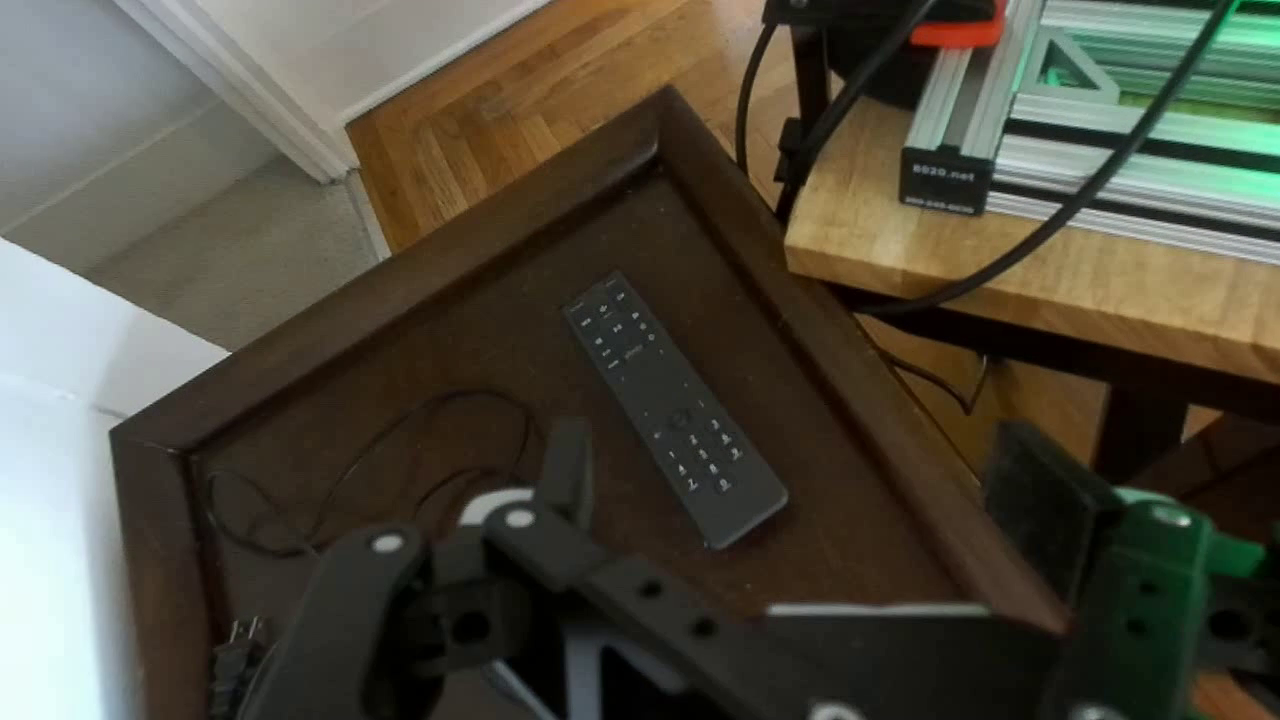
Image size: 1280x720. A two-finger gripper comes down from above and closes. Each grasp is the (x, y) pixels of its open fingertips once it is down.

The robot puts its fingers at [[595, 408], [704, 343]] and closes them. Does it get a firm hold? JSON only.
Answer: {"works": true}

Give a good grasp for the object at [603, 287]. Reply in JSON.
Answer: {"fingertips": [[620, 437], [719, 371]]}

